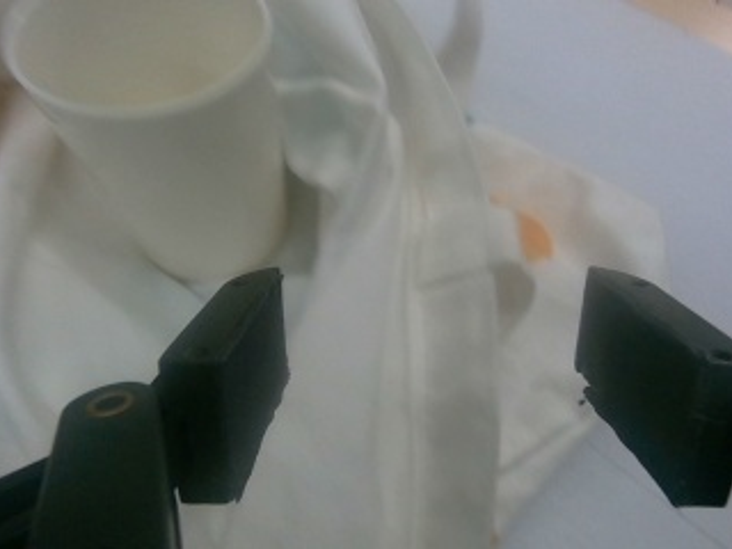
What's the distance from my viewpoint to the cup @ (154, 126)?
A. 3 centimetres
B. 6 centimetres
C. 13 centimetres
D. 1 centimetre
C
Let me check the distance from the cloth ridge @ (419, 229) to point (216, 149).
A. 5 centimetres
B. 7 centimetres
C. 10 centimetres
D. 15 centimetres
B
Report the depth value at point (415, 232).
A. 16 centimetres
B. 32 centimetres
A
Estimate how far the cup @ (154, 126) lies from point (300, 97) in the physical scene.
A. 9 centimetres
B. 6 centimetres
B
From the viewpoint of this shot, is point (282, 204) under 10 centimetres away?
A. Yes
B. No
B
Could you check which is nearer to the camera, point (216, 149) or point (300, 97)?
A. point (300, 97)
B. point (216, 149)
B
